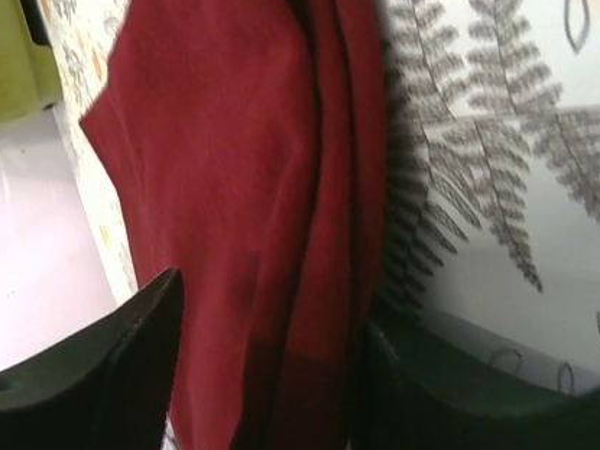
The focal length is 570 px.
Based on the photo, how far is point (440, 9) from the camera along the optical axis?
92 millimetres

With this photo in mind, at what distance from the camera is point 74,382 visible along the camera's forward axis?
75 millimetres

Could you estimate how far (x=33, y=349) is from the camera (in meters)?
0.754

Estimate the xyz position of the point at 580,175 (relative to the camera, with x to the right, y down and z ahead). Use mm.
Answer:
(39, -7, 81)

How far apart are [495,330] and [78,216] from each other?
73.8cm

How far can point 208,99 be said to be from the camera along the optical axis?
0.513ft

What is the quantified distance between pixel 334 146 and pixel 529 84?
1.55 inches

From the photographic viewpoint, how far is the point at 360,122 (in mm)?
109

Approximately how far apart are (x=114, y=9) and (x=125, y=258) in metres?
0.315

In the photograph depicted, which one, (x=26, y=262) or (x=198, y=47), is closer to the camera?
(x=198, y=47)

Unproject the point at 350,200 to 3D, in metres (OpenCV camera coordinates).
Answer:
(0.010, -0.005, 0.113)

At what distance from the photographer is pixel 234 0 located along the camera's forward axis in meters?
0.123

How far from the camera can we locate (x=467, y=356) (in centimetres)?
9.3

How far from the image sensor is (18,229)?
2.387 feet

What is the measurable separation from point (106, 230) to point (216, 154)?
48.2 cm

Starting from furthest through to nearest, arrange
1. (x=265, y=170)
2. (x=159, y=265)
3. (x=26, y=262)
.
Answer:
(x=26, y=262) > (x=159, y=265) > (x=265, y=170)

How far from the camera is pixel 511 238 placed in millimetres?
96

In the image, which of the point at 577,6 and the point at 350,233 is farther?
the point at 350,233

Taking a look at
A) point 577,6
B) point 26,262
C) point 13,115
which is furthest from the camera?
point 26,262

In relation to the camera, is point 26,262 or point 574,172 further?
point 26,262

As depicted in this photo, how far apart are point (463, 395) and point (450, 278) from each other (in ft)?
0.145

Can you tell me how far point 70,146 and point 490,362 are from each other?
0.636 metres

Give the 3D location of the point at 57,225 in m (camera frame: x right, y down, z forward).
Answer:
(-0.330, 0.000, 0.750)
